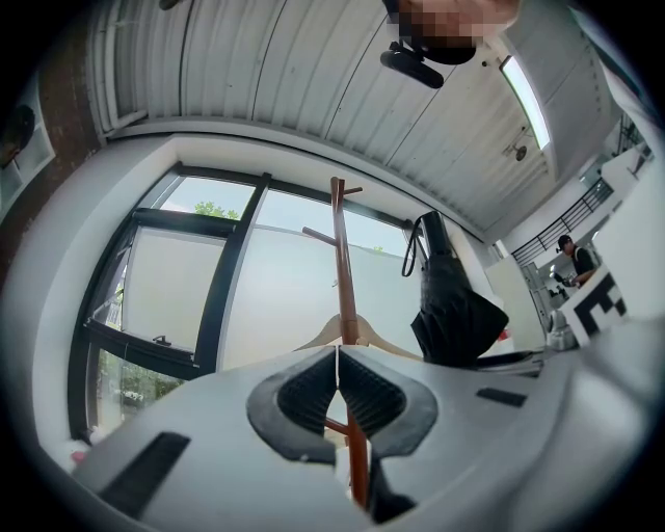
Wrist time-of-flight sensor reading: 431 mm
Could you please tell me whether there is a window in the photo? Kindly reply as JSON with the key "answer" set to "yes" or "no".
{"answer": "yes"}
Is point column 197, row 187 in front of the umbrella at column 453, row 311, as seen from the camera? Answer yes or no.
no
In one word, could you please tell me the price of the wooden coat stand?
Unknown
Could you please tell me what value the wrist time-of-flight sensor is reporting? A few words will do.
It reads 431 mm.
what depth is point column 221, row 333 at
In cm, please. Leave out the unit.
61.9
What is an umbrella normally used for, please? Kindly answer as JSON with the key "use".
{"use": "keeping off rain or sun"}
